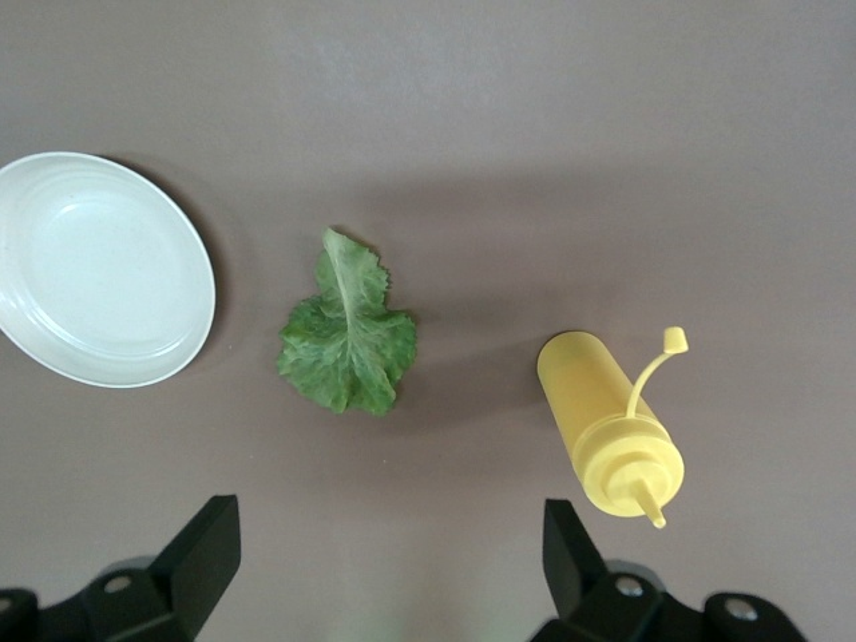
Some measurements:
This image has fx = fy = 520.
> Which direction, left or right in the image, do you nudge the yellow squeeze bottle at (629,464) to move it farther from the green lettuce leaf?
Right
> If a tracker's offset is estimated x minus true x (rightward positive), and it put the estimate on the yellow squeeze bottle at (629,464) when the truth was the green lettuce leaf, is the offset negative or positive?
Positive
> To set a sponge in the opposite half of the image from the cream plate at (109,277), should the robot put it in the left or right half?
Right
> Stretching a string straight from the camera to each, which of the green lettuce leaf or the yellow squeeze bottle at (629,464) needs more string?
The green lettuce leaf
> To make 'the green lettuce leaf is ___ the camera than the yellow squeeze bottle at (629,464)' true, which would you put in the blank, closer to or farther from?
Farther from
